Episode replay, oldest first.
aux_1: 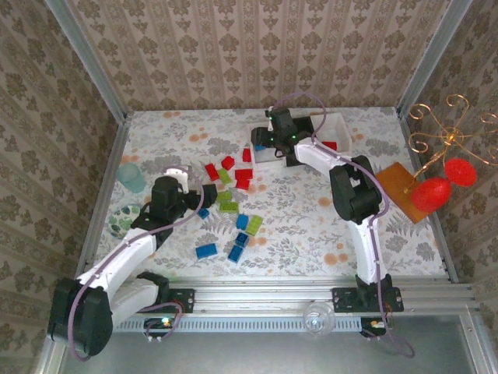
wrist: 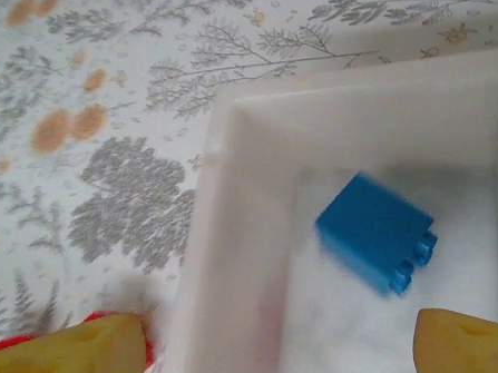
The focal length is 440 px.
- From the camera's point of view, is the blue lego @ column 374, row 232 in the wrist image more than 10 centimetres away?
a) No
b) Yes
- b
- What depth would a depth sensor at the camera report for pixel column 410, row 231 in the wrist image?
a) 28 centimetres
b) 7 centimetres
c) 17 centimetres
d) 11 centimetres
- c
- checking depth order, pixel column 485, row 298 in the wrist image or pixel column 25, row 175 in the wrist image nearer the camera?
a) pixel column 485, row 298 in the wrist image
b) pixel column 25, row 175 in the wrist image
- a
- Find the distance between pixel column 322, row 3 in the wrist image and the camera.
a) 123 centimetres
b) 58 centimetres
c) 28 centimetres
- c
